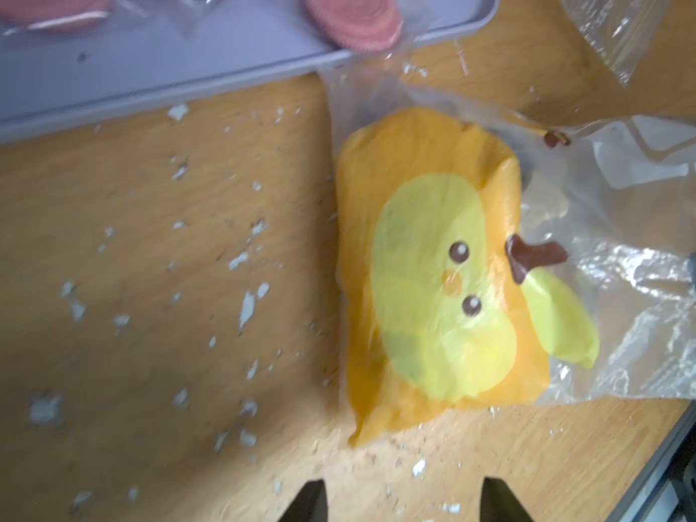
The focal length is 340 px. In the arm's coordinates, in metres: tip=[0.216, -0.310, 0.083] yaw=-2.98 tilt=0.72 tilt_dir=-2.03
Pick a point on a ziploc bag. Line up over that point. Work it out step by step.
Ziploc bag: at (522, 237)
Spot straight below the gripper: (325, 433)
Offset right in the picture ≈ 0.056 m
Offset up in the picture ≈ 0.078 m
Picture right, in the arm's axes = (cos(yaw), sin(yaw)) = (cos(-2.98), sin(-2.98)) = (-0.987, -0.161)
Picture up, in the arm's axes = (-sin(yaw), cos(yaw)) = (0.161, -0.987)
Move = offset right × picture right + offset up × picture up = 0.056 × (-0.987, -0.161) + 0.078 × (0.161, -0.987) = (-0.043, -0.086) m
New position = tip + move = (0.216, -0.310) + (-0.043, -0.086) = (0.173, -0.396) m
Distance to move = √((-0.043)² + (-0.086)²) = 0.096 m
Already lined up (within 0.02 m)? 0.096 ≥ 0.02, so no
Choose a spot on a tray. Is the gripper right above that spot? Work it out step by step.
Tray: at (105, 70)
Spot straight below the gripper: (325, 433)
Offset right in the picture ≈ -0.090 m
Offset up in the picture ≈ 0.137 m
Picture right, in the arm's axes = (cos(yaw), sin(yaw)) = (cos(-2.98), sin(-2.98)) = (-0.987, -0.161)
Picture up, in the arm's axes = (-sin(yaw), cos(yaw)) = (0.161, -0.987)
Move = offset right × picture right + offset up × picture up = -0.090 × (-0.987, -0.161) + 0.137 × (0.161, -0.987) = (0.111, -0.121) m
New position = tip + move = (0.216, -0.310) + (0.111, -0.121) = (0.327, -0.431) m
Distance to move = √(0.111² + (-0.121)²) = 0.164 m
Lined up (within 0.02 m)? 0.164 ≥ 0.02, so no
